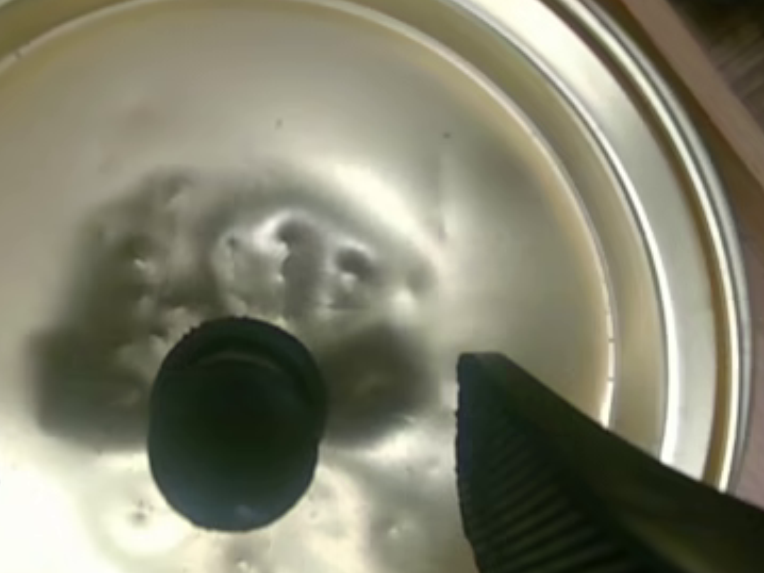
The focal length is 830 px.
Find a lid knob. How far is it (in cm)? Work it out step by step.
Position in the image: (241, 433)
Edge pixels: (149, 414), (322, 435)
Apparent size = sqrt((322 - 149)^2 + (435 - 414)^2) = 174 px
Real size: about 2.5 cm
Distance = focal length * real size / apparent size = 830 * 2.5 / 174 = 11.9 cm
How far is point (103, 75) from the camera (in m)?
0.13
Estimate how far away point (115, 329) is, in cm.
13.7
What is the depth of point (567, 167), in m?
0.14
